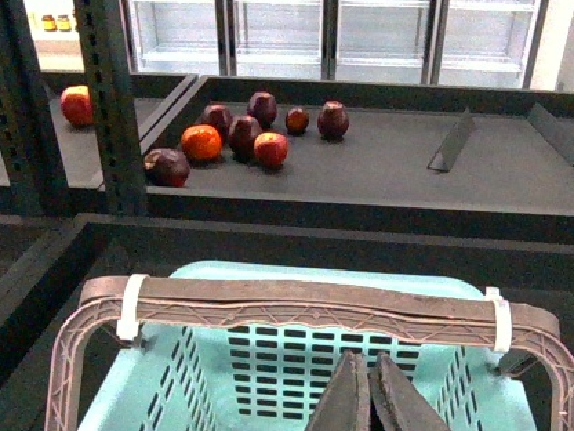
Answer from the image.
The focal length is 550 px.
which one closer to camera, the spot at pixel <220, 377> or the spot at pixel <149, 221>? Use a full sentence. Of the spot at pixel <220, 377> and the spot at pixel <149, 221>, the camera is closer to the spot at pixel <220, 377>.
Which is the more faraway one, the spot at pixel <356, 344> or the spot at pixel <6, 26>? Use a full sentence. Out of the spot at pixel <356, 344> and the spot at pixel <6, 26>, the one further from the camera is the spot at pixel <6, 26>.
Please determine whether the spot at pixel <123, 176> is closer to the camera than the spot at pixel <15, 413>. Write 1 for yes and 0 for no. 0
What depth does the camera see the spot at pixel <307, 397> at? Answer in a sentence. The distance from the camera to the spot at pixel <307, 397> comes out to 559 millimetres.
